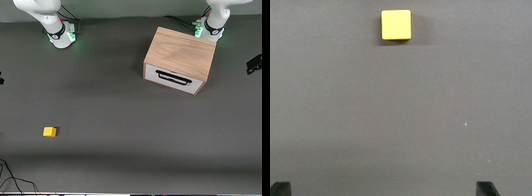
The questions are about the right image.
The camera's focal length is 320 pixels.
Not the length, the width: how wide is the block at 397,24? Give it in inches. A rough figure will do.
2 inches
From where this photo was taken, how far away is the block at 397,24? Give it in inches. A rough figure will do.
21 inches
